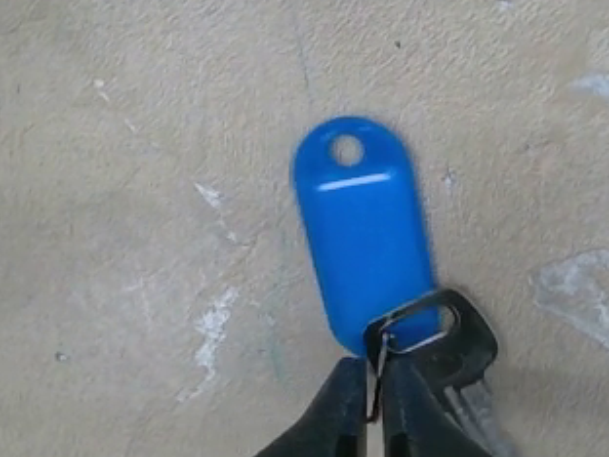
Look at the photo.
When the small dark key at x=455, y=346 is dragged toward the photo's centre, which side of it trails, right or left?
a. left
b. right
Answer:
b
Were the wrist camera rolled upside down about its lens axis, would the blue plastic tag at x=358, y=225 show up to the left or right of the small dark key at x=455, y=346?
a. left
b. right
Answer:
b
